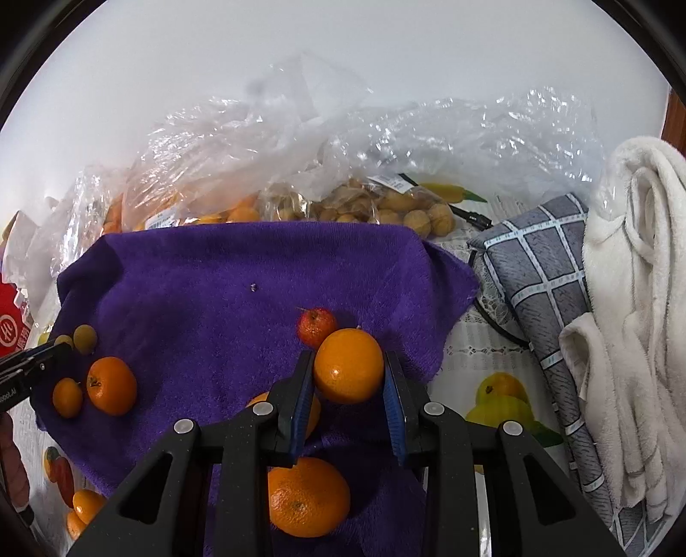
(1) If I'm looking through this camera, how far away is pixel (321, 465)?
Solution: Its depth is about 9.6 cm.
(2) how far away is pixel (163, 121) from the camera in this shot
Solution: Maybe 18.3 cm.
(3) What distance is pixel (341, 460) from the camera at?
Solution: Approximately 11.2 cm.
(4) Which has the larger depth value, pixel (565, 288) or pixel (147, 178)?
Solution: I think pixel (147, 178).
